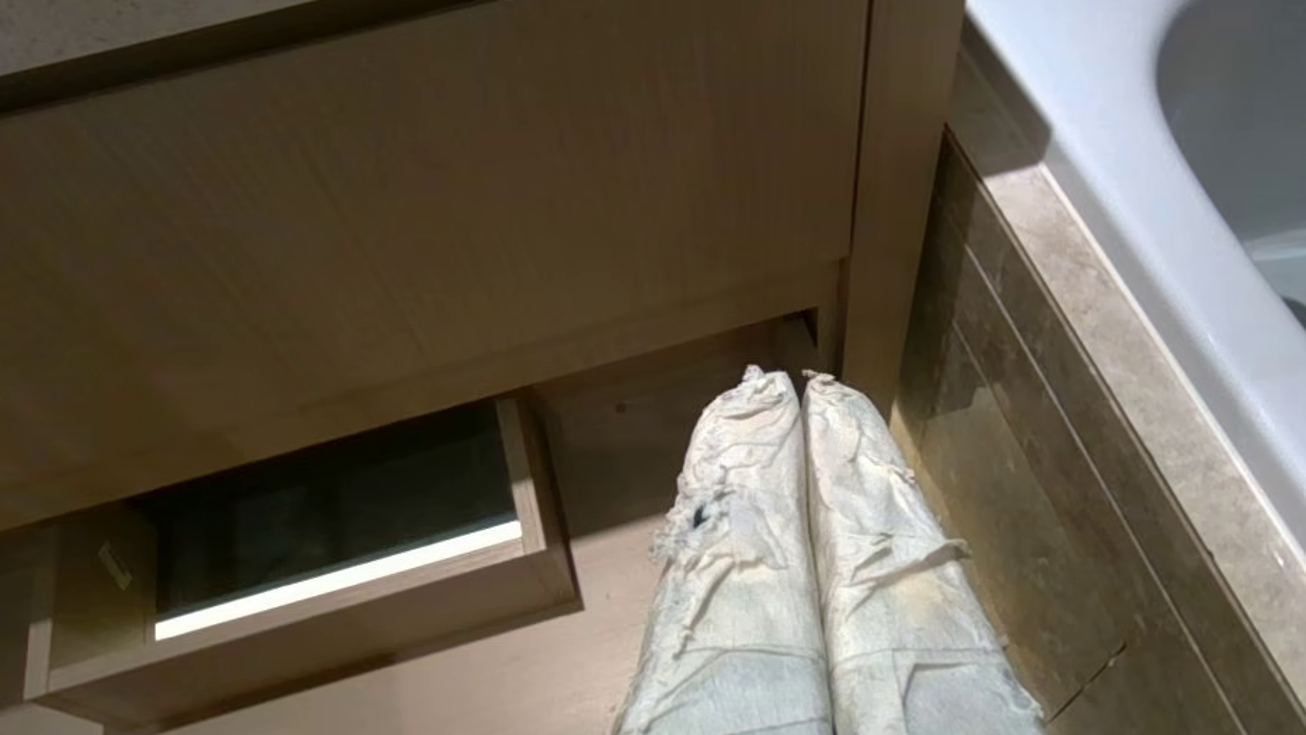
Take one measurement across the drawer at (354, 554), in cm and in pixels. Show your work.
Actual size ≈ 40.8 cm
Edge pixels: (28, 646), (553, 499)
Size in the image = √((553 - 28)² + (646 - 499)²) = 545 px
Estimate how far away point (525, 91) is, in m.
0.484
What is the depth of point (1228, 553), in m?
0.461
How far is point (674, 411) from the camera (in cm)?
86.5
